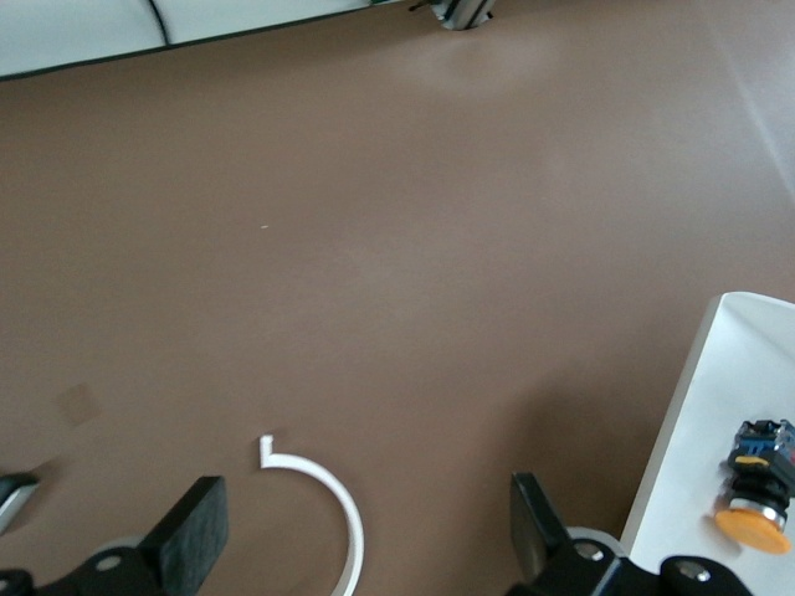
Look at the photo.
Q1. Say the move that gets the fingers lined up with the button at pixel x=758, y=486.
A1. Right by 281mm / down by 93mm

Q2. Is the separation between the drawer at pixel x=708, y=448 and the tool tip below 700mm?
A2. Yes

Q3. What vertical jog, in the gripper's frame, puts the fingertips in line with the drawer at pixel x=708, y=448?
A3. Down by 71mm

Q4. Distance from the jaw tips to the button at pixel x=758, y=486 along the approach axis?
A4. 191mm

